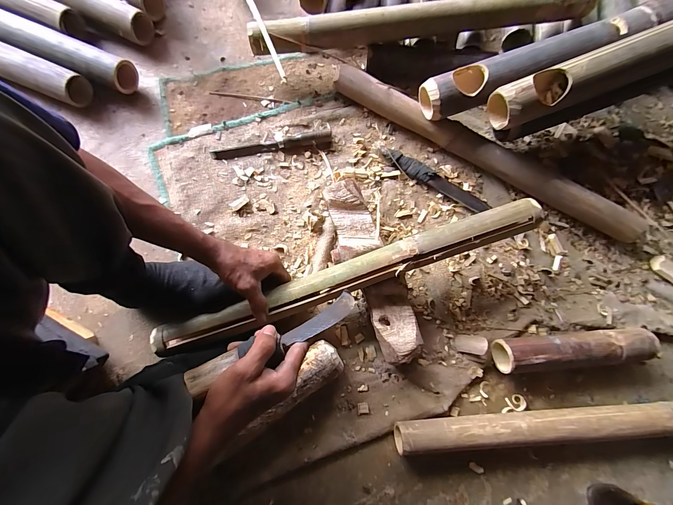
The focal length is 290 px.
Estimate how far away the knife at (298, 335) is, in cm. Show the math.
Opposite edges: (187, 389), (354, 305)
True size parallel to the image plane ≈ 24.2 cm
Size in pixels = √((354 - 187)² + (389 - 305)²) = 187 px
Depth = focal length · true size / size in pixels = 290 · 24.2 / 187 = 37.5 cm
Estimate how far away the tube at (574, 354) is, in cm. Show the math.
Opposite edges: (491, 357), (660, 343)
True size parallel to the image plane ≈ 29.9 cm
Size in pixels = √((660 - 491)² + (357 - 343)²) = 170 px
Depth = focal length · true size / size in pixels = 290 · 29.9 / 170 = 51.0 cm
